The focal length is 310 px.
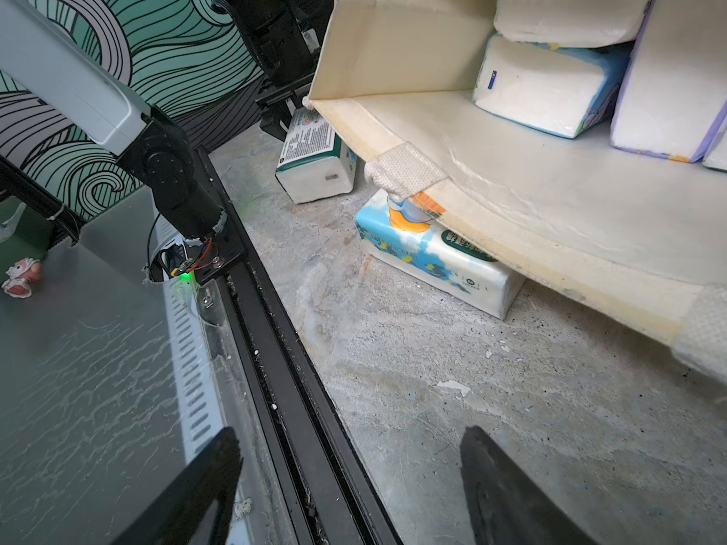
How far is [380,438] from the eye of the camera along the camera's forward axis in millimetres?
228

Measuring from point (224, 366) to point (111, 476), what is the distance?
0.411 feet

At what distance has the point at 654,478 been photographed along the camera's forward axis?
0.183m

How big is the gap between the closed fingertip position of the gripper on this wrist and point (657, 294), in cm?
13.5

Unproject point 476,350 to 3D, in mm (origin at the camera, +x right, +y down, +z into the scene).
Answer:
(87, 57, 247)

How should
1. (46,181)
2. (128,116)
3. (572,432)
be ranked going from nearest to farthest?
1. (572,432)
2. (128,116)
3. (46,181)

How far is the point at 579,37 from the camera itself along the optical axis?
22.4 cm

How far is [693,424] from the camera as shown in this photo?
0.192 metres

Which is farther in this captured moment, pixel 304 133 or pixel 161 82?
pixel 161 82

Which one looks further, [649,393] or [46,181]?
[46,181]

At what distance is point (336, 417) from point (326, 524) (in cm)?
6.3

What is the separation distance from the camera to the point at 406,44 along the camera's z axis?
0.805 feet

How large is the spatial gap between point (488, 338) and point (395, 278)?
0.098m

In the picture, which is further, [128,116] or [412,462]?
[128,116]

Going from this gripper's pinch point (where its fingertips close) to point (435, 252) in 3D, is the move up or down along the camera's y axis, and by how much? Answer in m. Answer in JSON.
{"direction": "up", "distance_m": 0.064}

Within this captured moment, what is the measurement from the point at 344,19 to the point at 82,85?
0.261m

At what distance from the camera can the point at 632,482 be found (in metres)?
0.184

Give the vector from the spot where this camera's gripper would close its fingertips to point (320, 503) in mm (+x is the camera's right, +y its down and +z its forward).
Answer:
(-25, 100, 117)

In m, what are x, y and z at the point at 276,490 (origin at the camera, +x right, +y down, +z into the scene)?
(-0.064, 0.149, 0.221)

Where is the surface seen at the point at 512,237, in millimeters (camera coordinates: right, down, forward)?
(80, -18, 173)

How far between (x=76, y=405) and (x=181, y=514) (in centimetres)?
38.5

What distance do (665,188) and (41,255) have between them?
0.878 m

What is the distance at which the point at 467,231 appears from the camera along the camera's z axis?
179 millimetres

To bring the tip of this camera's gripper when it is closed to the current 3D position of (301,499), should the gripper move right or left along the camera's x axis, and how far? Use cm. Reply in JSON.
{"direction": "left", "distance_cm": 3.9}

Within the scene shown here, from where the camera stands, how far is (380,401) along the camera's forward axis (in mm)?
243

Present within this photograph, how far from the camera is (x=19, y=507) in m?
0.263

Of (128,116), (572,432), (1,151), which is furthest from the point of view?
(1,151)
